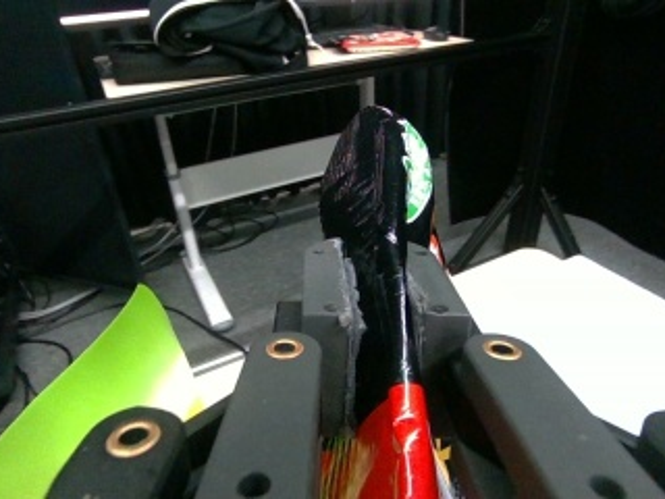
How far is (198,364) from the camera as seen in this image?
1303 mm

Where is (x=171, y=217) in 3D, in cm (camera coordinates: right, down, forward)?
(-69.0, -13.8, 192.0)

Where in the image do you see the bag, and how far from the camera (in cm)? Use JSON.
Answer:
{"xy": [381, 208], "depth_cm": 10.9}

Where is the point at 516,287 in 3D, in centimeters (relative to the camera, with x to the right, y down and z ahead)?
(18.8, 3.9, 46.3)

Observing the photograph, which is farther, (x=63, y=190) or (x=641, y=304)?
(x=63, y=190)

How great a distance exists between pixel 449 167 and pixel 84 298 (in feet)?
4.324

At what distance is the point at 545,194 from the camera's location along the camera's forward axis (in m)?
1.444

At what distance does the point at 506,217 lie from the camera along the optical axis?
1.546m

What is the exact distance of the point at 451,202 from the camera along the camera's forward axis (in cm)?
153.3

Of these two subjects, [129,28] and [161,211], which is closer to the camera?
[129,28]

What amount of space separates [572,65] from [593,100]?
12.4 cm

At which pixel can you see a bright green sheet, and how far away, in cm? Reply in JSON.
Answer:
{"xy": [92, 396], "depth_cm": 12.9}

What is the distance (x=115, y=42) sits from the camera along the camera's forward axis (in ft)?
3.271

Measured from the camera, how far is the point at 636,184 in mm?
1262

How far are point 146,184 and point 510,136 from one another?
1.381 metres

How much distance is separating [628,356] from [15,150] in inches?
57.16

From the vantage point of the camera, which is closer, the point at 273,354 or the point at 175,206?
the point at 273,354

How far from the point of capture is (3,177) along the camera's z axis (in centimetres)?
131.3

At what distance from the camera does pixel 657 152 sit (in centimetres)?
118.4
